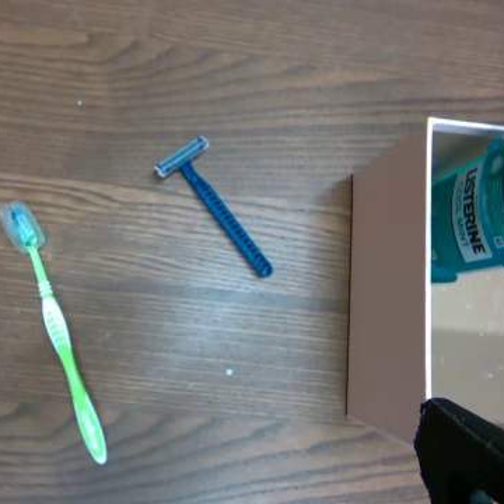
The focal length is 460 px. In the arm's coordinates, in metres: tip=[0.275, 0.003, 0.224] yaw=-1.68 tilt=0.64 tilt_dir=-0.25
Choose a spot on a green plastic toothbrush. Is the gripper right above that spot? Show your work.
Green plastic toothbrush: pixel (60, 336)
Where the gripper would land: (162, 357)
Gap right in the picture ≈ -0.069 m
Gap up in the picture ≈ 0.014 m
Picture right, in the arm's axes = (cos(yaw), sin(yaw)) = (cos(-1.68), sin(-1.68)) = (-0.109, -0.994)
Picture up, in the arm's axes = (-sin(yaw), cos(yaw)) = (0.994, -0.109)
Move = gap right × picture right + gap up × picture up = -0.069 × (-0.109, -0.994) + 0.014 × (0.994, -0.109) = (0.021, 0.067) m
New position = tip + move = (0.275, 0.003) + (0.021, 0.067) = (0.296, 0.070) m
Distance to move = √(0.021² + 0.067²) = 0.070 m
Lined up (within 0.02 m)? 0.070 ≥ 0.02, so no
